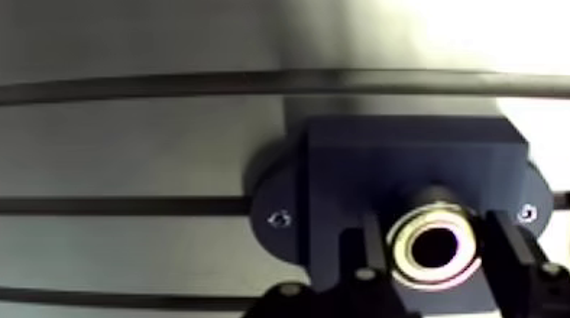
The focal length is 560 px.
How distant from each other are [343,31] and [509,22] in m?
0.059

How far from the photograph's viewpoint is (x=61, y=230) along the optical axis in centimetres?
22.4

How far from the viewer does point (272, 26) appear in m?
0.185

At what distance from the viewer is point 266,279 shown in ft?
0.758

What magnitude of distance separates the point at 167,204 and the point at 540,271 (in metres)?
0.147

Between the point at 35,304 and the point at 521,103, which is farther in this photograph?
the point at 35,304

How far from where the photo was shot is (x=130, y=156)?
208 millimetres

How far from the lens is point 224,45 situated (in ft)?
0.617

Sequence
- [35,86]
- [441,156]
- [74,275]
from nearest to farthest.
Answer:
[441,156] < [35,86] < [74,275]

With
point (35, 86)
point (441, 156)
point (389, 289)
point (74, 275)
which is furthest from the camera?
point (74, 275)

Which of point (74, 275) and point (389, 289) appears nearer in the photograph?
point (389, 289)

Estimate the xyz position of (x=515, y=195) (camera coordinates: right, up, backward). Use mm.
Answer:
(79, -12, -180)

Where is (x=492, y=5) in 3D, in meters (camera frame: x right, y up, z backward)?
(0.071, 0.054, -0.177)

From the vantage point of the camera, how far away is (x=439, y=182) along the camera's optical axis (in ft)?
0.587

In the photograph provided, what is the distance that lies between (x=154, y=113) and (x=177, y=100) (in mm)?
11

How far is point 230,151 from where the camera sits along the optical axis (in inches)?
8.09

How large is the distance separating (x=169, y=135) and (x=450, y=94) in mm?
104

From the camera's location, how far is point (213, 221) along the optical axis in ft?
0.720

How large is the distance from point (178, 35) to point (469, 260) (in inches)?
4.88

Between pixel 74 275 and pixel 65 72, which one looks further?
pixel 74 275

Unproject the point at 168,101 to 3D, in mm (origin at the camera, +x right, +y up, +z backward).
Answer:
(-42, 21, -198)

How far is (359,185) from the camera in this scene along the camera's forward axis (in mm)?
180

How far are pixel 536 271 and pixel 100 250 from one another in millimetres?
175
